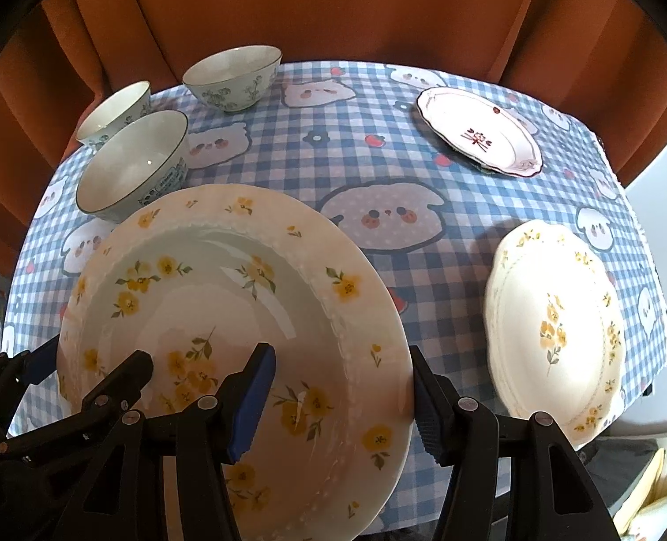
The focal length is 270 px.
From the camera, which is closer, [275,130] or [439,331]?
[439,331]

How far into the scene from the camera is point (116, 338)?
0.124 meters

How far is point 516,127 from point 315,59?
340 mm

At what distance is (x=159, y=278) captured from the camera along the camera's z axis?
5.21 inches

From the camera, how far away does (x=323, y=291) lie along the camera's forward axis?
0.353ft

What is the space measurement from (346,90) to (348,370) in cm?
37.8

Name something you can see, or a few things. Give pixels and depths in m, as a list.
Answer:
- smaller flower plate [555, 327]: 0.193 m

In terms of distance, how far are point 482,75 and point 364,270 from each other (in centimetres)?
53.3

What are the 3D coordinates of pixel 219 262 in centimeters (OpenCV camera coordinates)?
(-5.9, -0.4, 13.3)

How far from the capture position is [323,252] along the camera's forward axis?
0.114m

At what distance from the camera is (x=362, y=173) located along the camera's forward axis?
259mm

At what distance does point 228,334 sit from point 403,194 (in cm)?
20.3

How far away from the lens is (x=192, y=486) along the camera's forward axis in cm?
4.1

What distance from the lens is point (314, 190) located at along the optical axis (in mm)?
247

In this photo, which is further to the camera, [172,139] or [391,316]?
[172,139]

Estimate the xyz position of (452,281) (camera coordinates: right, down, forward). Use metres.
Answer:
(0.101, 0.009, 0.215)

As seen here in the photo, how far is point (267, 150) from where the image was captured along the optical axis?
0.271 m
